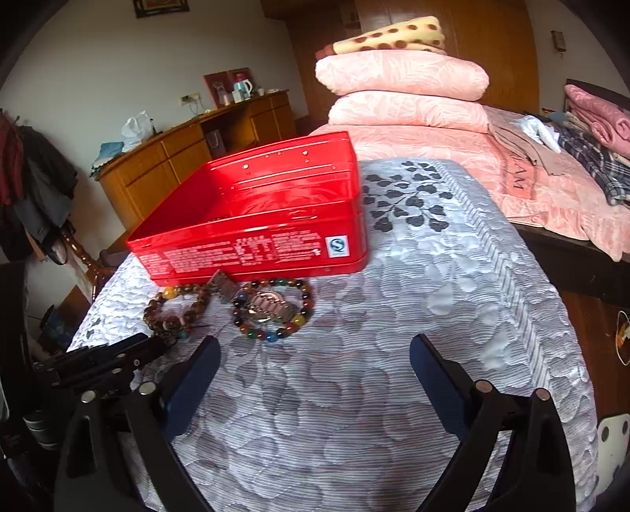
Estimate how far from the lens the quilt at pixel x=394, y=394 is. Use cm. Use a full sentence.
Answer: In this image, the depth of the quilt at pixel x=394, y=394 is roughly 12.2 cm.
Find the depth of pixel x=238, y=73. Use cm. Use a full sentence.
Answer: Pixel x=238, y=73 lies at roughly 206.6 cm from the camera.
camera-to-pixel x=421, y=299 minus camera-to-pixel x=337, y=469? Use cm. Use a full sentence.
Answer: The depth offset of pixel x=421, y=299 relative to pixel x=337, y=469 is 7.0 cm.
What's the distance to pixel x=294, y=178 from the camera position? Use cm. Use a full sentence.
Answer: In this image, the depth of pixel x=294, y=178 is roughly 36.7 cm.
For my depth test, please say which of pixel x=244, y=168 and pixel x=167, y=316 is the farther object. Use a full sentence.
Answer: Of pixel x=244, y=168 and pixel x=167, y=316, the one sitting further away is pixel x=244, y=168.
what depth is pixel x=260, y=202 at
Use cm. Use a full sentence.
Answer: Seen from the camera, pixel x=260, y=202 lies at a depth of 34.3 cm.
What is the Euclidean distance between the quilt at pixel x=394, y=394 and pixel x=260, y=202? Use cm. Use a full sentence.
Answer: distance from the quilt at pixel x=394, y=394 to pixel x=260, y=202 is roughly 30.6 cm
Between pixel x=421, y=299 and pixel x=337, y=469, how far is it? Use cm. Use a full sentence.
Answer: Measured point to point, pixel x=337, y=469 and pixel x=421, y=299 are 12.8 cm apart.
